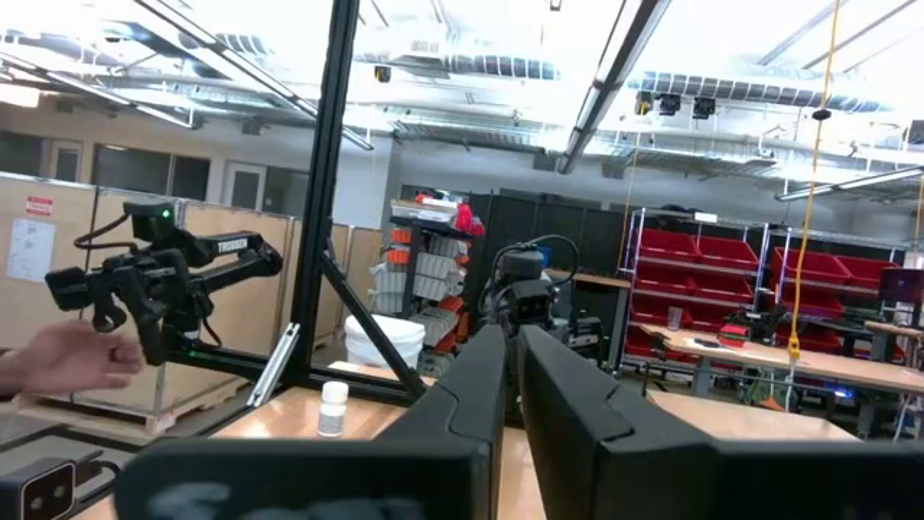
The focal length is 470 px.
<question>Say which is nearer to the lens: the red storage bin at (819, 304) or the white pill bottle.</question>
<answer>white pill bottle</answer>
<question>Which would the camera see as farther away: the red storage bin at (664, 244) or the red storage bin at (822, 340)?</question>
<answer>red storage bin at (664, 244)</answer>
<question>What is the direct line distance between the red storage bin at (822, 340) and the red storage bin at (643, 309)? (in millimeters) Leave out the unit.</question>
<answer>1295</answer>
